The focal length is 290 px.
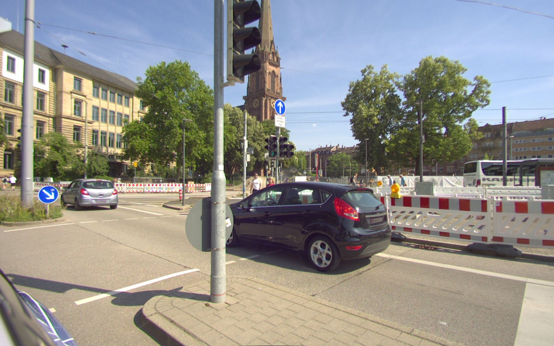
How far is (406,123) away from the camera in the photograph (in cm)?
4733

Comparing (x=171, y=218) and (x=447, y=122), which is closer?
(x=171, y=218)

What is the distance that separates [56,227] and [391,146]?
42056 millimetres

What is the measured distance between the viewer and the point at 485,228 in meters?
9.31

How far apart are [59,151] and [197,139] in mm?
19342

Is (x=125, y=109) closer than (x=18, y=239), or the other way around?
(x=18, y=239)

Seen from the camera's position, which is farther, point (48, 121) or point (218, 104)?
point (48, 121)

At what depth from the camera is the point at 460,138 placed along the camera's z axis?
4092 cm

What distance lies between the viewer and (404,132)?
46.1 metres

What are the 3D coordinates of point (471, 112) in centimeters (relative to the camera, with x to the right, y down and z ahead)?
(3044, -897, 4419)

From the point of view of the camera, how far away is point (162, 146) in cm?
4499

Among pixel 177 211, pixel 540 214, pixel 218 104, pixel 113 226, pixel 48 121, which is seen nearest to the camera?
pixel 218 104

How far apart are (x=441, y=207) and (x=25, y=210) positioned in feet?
40.6

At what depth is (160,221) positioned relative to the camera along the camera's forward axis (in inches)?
409

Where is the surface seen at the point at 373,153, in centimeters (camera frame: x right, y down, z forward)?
(1634, -293, 4656)

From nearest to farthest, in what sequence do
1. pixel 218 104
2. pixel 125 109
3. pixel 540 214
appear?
1. pixel 218 104
2. pixel 540 214
3. pixel 125 109

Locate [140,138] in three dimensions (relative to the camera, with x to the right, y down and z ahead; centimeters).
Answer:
(-2055, -506, 4473)

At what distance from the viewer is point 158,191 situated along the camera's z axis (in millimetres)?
35771

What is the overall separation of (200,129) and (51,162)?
68.1 feet

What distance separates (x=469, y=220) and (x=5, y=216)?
16.3 metres

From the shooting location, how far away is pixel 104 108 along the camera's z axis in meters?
55.5

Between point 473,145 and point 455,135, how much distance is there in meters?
4.34

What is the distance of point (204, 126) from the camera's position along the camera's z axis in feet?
176
